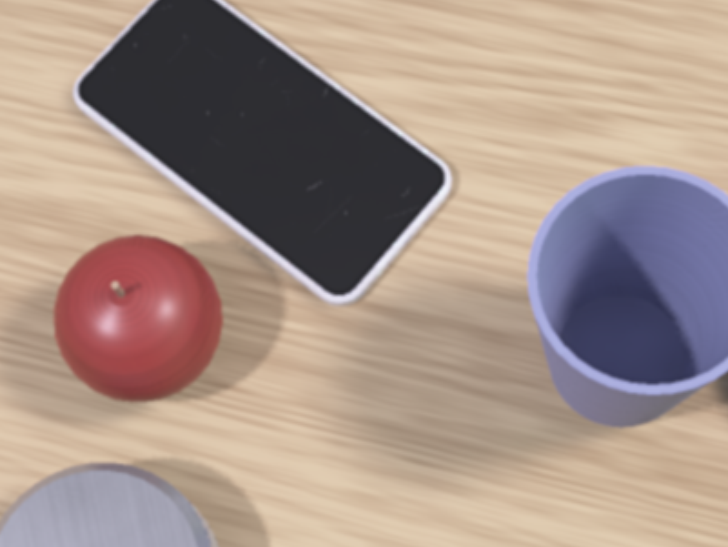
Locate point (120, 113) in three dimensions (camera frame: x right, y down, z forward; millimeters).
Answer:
(-101, -66, 605)

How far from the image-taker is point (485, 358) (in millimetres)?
569

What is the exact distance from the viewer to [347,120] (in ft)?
1.960

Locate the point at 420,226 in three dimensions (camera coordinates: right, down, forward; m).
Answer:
(0.023, -0.019, 0.585)

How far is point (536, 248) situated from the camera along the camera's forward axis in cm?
48.1

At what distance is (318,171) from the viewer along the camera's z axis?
59.1 cm

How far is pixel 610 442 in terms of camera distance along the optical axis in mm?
555

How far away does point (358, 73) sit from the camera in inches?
24.15

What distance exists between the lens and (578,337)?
56.5 cm

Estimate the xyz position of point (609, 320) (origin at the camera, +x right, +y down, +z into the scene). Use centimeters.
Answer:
(9.5, 1.8, 56.6)

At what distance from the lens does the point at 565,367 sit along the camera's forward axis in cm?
48.4

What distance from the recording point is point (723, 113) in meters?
0.596
